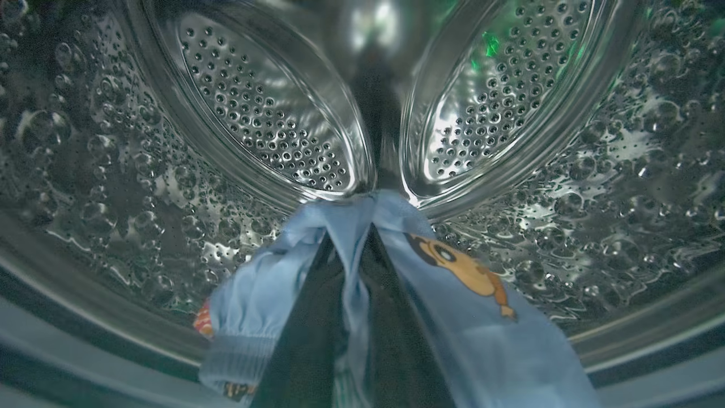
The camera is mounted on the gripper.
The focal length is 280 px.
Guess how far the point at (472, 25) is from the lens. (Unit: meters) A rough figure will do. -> The point at (472, 25) is at a depth of 0.27 m.
